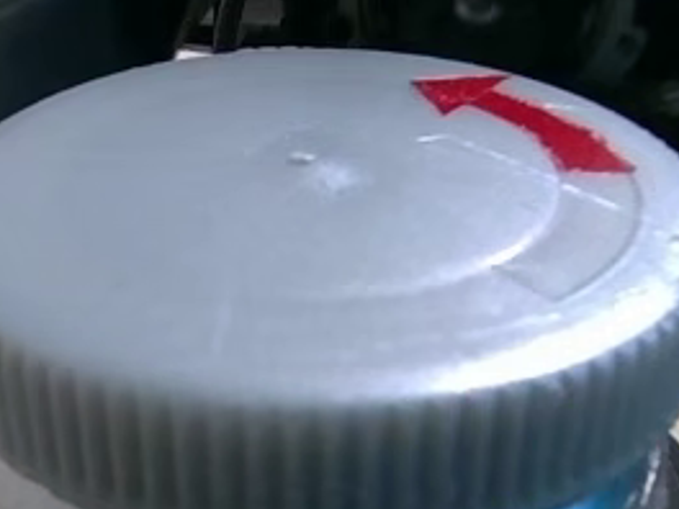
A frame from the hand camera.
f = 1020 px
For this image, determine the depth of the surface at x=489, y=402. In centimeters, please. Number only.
6.4
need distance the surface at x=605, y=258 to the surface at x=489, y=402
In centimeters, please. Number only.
1.8
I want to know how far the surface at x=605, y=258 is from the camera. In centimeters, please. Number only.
7.7
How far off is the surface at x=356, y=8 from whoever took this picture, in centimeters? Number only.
16.0
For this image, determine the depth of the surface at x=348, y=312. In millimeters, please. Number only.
69
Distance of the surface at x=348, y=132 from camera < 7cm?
No
